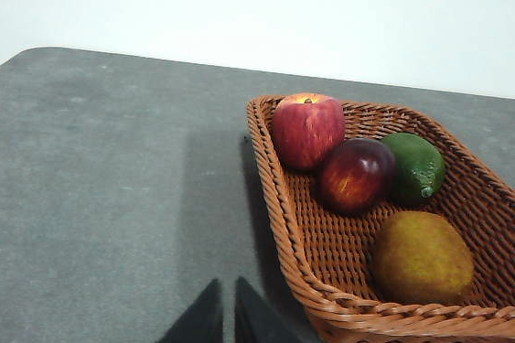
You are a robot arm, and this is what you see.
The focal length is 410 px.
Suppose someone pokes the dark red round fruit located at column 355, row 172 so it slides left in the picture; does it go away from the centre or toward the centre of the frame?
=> toward the centre
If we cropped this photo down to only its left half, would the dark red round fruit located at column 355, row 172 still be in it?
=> no
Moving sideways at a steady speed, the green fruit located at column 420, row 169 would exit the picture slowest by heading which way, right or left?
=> left
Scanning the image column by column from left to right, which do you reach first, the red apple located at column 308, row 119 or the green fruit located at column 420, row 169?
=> the red apple
